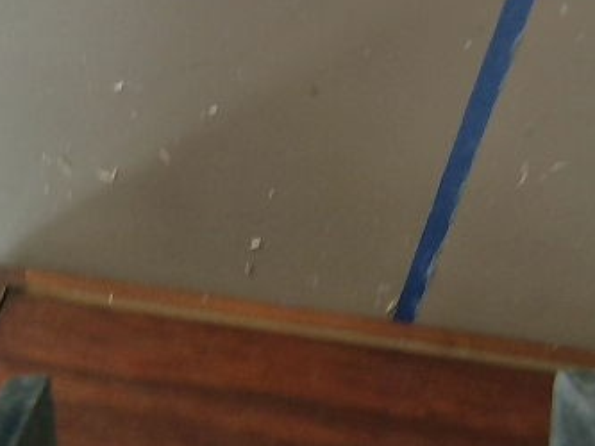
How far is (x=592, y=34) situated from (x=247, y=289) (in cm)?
17.3

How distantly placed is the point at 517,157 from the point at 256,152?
0.105 m

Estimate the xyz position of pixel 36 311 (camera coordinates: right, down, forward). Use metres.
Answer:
(-0.111, 0.038, 0.352)

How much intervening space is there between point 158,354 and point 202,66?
0.122 metres

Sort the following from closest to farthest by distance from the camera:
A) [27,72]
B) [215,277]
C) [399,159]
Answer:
1. [27,72]
2. [399,159]
3. [215,277]

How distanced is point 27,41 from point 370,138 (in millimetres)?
139

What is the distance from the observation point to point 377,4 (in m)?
0.308

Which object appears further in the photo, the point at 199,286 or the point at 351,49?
the point at 199,286

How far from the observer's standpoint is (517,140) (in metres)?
0.337

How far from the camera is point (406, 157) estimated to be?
1.113 feet

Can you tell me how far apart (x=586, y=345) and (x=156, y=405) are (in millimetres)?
194

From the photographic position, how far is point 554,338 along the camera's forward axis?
0.385 m

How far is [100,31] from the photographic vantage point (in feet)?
1.015

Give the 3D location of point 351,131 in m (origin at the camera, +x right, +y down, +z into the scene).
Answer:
(0.021, -0.037, 0.333)

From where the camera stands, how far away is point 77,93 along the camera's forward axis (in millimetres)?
321

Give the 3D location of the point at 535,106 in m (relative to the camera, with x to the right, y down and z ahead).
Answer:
(0.092, -0.046, 0.330)

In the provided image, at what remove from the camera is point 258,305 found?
1.214 feet

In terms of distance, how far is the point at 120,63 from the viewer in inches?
12.43

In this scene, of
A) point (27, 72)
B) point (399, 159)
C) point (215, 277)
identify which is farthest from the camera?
point (215, 277)

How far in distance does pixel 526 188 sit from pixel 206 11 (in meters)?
0.148

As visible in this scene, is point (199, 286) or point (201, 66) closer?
point (201, 66)

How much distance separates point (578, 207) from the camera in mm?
353
